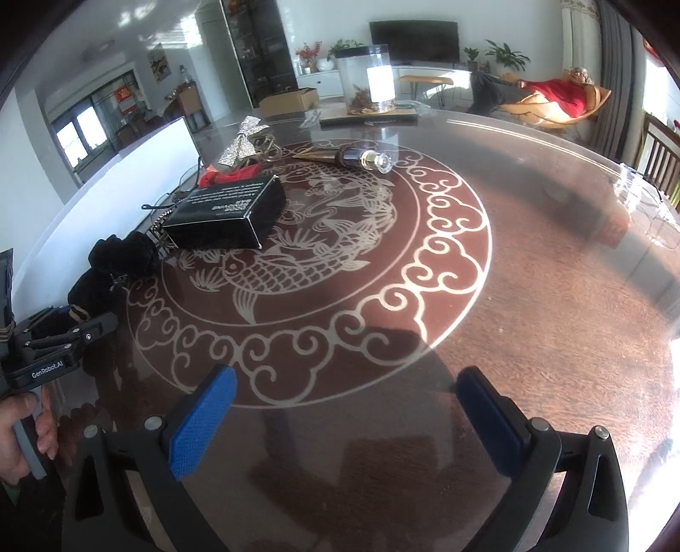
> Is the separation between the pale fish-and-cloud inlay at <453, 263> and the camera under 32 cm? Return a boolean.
true
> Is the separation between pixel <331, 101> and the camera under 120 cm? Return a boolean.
false
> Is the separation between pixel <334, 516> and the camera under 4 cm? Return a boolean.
false
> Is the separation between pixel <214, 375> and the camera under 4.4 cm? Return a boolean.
false
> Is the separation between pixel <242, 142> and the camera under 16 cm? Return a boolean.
false
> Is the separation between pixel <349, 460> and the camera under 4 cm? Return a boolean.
false
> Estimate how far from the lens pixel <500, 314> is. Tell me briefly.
It's about 13.0 cm away.
